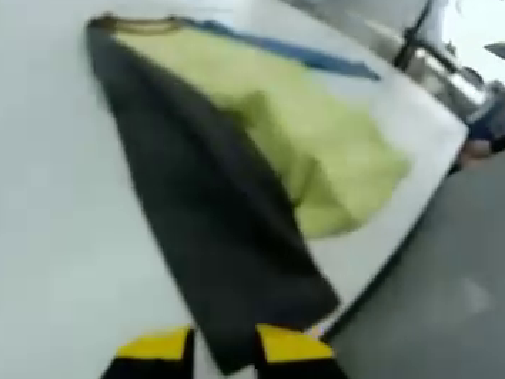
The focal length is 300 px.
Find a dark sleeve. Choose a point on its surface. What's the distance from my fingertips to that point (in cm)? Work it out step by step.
Where the fingertips would meet: pixel (214, 317), depth ≈ 12.4 cm
Dark sleeve: pixel (210, 210), depth ≈ 19.1 cm
Ahead = object depth - fingertip depth = 19.1 - 12.4 = 6.7 cm
Right of the fingertips ≈ -0.4 cm
Down from the fingertips ≈ -4.4 cm
Distance = √(ahead² + right² + down²) = √(6.7² + (-0.4)² + (-4.4)²) = 8.0 cm
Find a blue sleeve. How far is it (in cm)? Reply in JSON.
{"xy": [310, 53], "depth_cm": 52.4}
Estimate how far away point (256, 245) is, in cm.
18.3
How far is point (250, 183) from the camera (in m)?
0.201
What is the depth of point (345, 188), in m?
0.248
